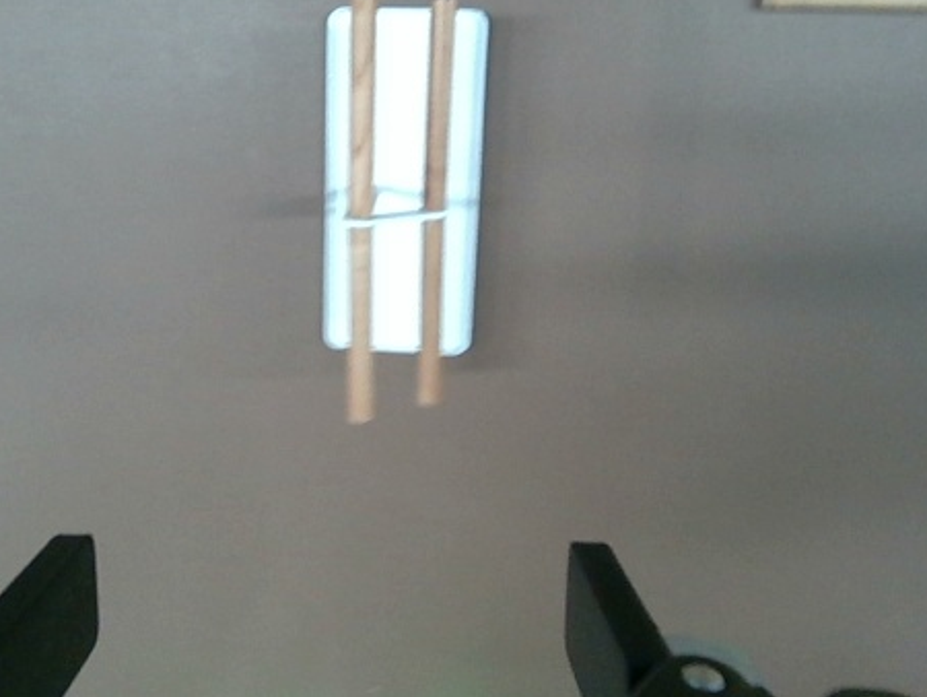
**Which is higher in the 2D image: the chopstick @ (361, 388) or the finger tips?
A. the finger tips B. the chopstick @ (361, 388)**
B

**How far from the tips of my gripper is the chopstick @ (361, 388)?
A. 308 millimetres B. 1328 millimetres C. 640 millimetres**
A

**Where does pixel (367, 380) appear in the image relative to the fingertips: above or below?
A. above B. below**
A

